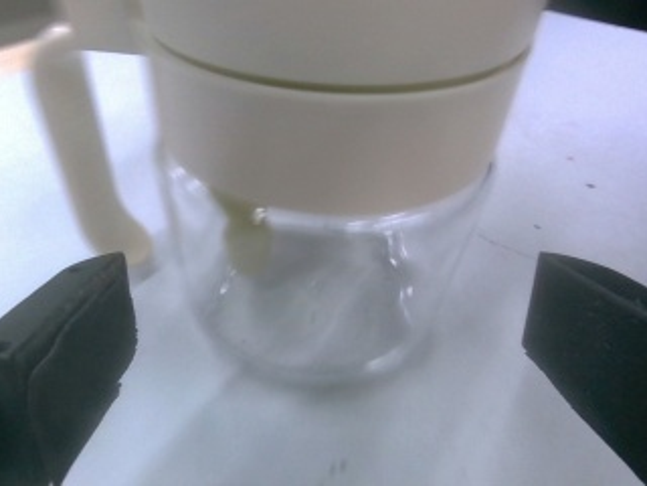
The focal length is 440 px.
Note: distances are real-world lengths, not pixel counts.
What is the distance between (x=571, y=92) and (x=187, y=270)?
0.262 m

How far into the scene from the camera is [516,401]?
13.9 cm

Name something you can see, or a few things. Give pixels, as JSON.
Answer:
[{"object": "glass jar", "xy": [320, 294]}]

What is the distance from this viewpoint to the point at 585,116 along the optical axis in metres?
0.267

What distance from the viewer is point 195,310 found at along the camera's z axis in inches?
5.92

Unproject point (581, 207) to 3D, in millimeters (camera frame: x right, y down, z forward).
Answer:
(115, -16, 208)

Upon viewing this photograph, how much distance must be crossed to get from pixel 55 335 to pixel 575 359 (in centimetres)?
8.6

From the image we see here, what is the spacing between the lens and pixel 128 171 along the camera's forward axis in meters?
0.200

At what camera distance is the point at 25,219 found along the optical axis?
17.3 cm

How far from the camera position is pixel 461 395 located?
5.46 inches

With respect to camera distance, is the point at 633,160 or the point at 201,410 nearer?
the point at 201,410

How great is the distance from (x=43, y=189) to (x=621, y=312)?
21.0 cm

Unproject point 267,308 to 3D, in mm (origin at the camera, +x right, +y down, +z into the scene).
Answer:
(-20, 23, 154)

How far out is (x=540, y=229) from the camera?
0.195m

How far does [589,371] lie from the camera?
3.08 inches

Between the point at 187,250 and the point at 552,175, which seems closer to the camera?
the point at 187,250

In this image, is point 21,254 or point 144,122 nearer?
point 21,254

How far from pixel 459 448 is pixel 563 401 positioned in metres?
0.038
